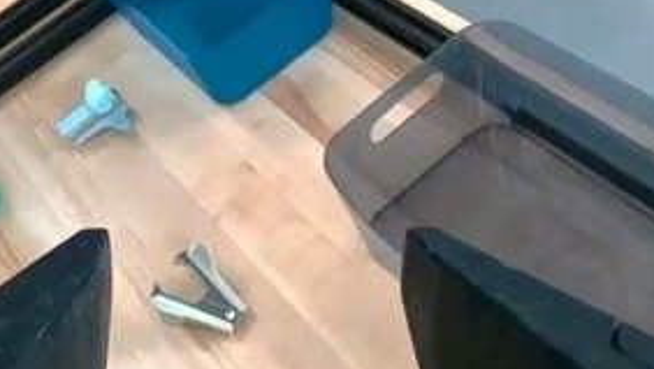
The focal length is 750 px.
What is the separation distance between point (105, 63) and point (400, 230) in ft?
0.954

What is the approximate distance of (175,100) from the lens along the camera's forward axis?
56.5cm

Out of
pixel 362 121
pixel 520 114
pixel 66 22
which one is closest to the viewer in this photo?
pixel 362 121

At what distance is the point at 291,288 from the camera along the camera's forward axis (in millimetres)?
462

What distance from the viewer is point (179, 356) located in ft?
1.476

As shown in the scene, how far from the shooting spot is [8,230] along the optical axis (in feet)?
1.725

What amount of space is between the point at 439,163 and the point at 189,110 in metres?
0.189

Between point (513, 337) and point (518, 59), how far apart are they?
0.386m

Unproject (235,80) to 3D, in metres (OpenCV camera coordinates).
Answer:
(-0.066, -0.074, 0.533)

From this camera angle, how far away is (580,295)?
43.1 cm

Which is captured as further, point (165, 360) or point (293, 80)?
point (293, 80)

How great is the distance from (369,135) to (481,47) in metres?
0.084

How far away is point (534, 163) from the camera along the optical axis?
1.576 feet

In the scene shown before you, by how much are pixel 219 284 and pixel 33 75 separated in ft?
0.948

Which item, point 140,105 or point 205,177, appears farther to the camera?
point 140,105

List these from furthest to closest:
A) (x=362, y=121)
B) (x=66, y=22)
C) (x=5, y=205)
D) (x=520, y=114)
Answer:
1. (x=66, y=22)
2. (x=5, y=205)
3. (x=520, y=114)
4. (x=362, y=121)

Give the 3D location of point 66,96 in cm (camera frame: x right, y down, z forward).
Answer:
(-21.3, -7.2, 59.1)

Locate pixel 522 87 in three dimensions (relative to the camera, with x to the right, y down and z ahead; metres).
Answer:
(0.112, -0.058, 0.466)

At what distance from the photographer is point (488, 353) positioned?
0.285ft

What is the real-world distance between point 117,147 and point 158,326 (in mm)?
154

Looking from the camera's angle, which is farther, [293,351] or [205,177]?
[205,177]

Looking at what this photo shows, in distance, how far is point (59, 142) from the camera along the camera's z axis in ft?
1.853

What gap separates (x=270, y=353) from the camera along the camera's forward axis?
44.2 centimetres
